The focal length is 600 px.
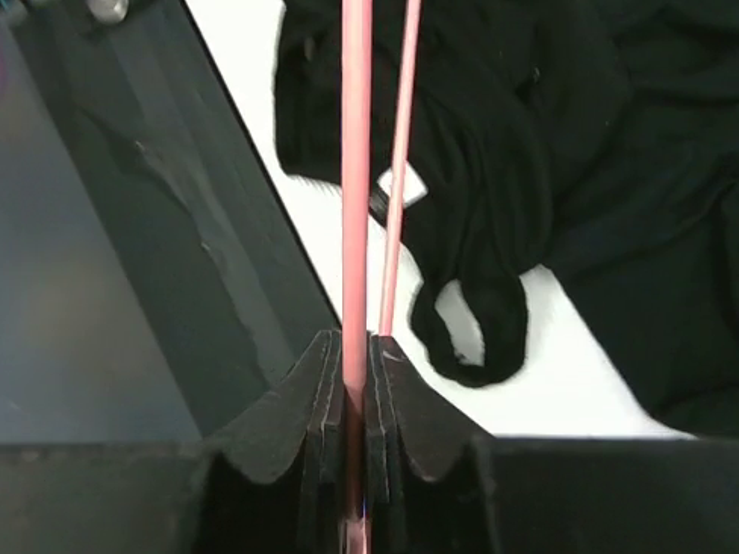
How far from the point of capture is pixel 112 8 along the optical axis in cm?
41.5

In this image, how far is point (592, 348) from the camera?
374 millimetres

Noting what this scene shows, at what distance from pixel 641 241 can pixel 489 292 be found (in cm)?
9.1

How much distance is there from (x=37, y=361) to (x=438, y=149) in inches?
14.48

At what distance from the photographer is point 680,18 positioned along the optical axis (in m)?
0.334

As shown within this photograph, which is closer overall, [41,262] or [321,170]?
[321,170]

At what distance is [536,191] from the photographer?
31.6 centimetres

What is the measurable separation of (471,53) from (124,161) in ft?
0.888

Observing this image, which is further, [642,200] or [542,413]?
[542,413]

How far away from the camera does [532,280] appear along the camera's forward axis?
1.238 ft

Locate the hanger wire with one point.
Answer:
(358,127)

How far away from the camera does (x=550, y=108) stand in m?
0.321

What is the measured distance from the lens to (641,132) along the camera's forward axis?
0.343 metres

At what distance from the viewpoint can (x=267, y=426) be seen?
0.085 m

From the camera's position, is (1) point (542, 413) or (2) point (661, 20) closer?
(2) point (661, 20)

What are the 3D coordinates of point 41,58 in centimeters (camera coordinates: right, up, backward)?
(-24.9, 16.6, -44.0)

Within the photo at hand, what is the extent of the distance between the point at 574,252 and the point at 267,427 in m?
0.302

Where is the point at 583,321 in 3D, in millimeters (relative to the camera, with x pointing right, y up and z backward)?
(133, -28, -373)
